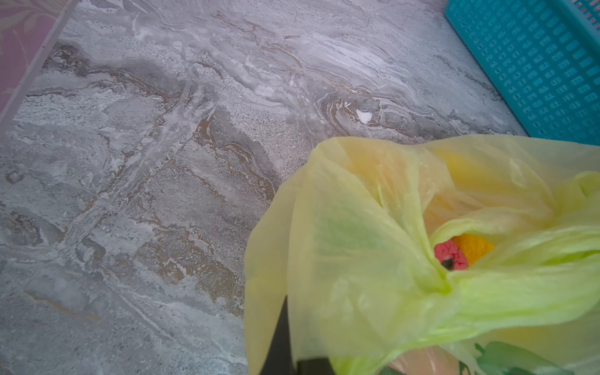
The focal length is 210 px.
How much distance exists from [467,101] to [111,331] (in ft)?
1.551

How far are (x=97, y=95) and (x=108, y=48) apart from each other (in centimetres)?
6.3

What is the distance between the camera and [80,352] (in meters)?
0.171

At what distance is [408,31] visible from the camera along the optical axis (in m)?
0.324

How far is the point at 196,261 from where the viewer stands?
20.0 centimetres

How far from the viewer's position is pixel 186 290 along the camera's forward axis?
0.192 meters

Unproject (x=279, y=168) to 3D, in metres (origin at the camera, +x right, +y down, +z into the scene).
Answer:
(-0.020, -0.016, 0.236)

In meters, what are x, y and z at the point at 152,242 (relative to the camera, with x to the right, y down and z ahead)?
(-0.137, 0.051, 0.200)

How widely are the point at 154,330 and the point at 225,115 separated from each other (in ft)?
0.679

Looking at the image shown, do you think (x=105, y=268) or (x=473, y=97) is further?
(x=473, y=97)

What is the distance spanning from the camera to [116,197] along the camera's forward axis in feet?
0.680

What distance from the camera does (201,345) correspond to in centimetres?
18.2

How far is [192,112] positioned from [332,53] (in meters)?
0.200

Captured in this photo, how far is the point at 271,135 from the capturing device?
246 millimetres

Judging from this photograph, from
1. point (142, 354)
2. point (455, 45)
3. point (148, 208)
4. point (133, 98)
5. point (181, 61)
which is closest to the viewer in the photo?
point (142, 354)

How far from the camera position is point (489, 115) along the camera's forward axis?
0.296 meters

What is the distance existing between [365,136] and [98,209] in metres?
0.292

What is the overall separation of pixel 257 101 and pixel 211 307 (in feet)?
0.693

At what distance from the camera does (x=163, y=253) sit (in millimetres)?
198

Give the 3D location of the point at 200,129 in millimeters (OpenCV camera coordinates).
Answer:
(-109, -57, 238)

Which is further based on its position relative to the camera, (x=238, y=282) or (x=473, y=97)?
(x=473, y=97)

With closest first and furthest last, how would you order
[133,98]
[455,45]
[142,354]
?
[142,354] < [133,98] < [455,45]
